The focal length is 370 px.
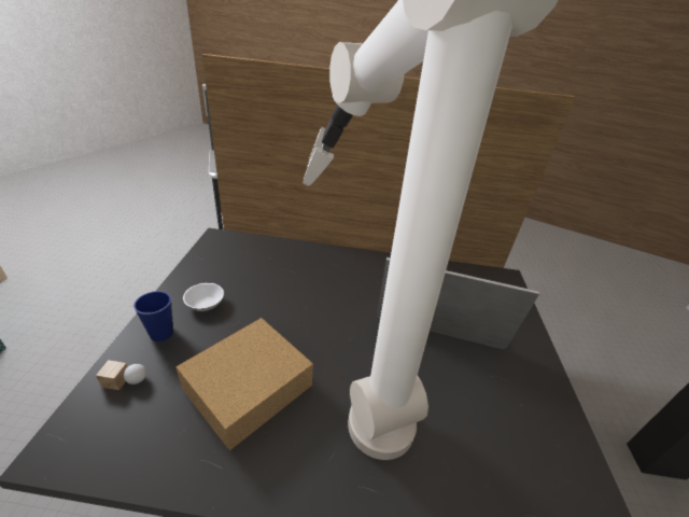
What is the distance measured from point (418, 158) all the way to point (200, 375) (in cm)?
61.2

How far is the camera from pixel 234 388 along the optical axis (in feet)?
2.408

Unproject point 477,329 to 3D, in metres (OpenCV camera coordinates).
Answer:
(0.347, 0.184, 0.958)

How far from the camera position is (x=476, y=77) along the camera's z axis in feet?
1.207

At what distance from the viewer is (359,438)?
0.719 metres

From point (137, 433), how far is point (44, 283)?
1.665 m

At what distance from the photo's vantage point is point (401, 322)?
55.7cm

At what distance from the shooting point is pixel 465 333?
98.1 centimetres

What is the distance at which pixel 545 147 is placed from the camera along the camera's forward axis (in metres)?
1.193

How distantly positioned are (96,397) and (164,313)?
0.211 meters

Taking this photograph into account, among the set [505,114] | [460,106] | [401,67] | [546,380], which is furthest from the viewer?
[505,114]

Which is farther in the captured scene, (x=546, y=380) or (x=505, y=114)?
(x=505, y=114)

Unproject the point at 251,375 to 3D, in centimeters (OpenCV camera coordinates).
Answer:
(-19.3, 24.2, 76.2)

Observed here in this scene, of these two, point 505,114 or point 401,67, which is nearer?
point 401,67

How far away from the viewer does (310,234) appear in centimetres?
149.1

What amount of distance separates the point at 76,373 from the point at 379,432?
1.437 metres

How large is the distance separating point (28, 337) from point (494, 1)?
2.090 metres

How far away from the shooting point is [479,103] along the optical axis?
15.19 inches

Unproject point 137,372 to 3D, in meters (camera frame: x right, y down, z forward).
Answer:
(-0.446, 0.245, 0.791)

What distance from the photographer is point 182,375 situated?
0.750m

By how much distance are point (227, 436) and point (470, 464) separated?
477mm

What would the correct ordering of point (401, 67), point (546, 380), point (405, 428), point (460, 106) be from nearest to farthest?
point (460, 106), point (401, 67), point (405, 428), point (546, 380)
